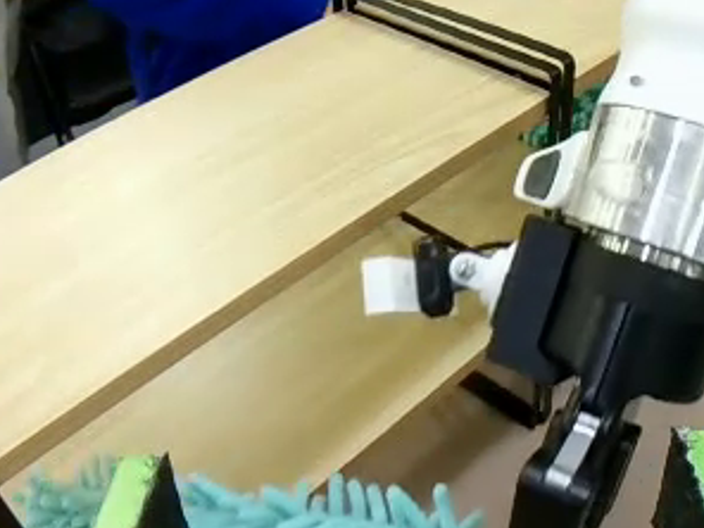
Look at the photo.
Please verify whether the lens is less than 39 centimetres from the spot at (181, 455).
no
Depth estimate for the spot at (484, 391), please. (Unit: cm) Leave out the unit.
78
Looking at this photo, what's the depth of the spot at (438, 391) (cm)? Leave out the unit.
60
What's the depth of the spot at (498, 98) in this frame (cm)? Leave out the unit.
52
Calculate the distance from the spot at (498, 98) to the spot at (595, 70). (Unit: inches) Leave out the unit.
3
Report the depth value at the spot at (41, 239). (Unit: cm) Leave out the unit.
46
